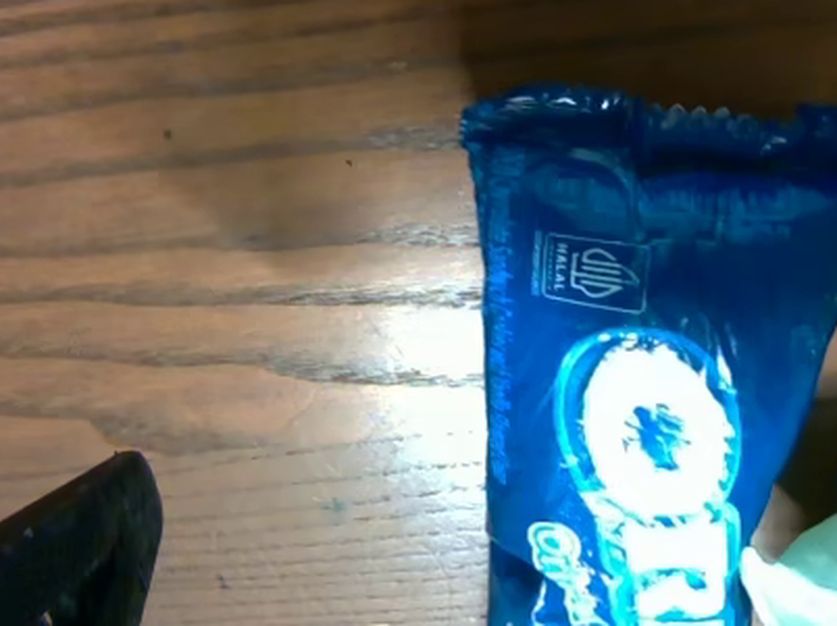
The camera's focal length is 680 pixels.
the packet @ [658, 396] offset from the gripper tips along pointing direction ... 1.0 cm.
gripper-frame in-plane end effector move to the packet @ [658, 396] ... Right by 2.6 cm, up by 1.0 cm.
